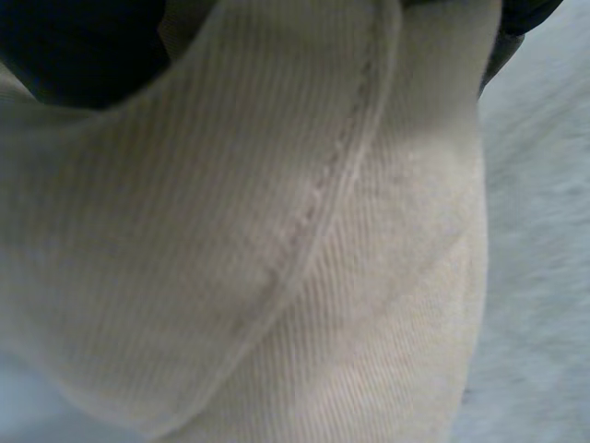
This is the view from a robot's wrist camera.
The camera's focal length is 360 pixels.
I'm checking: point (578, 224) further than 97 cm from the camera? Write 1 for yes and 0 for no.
0
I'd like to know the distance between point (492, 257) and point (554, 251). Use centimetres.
approx. 7.0 cm
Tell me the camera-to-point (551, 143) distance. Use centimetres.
approx. 48.7 cm
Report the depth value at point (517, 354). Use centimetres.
approx. 45.0 cm
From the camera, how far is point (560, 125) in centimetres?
approx. 48.8 cm
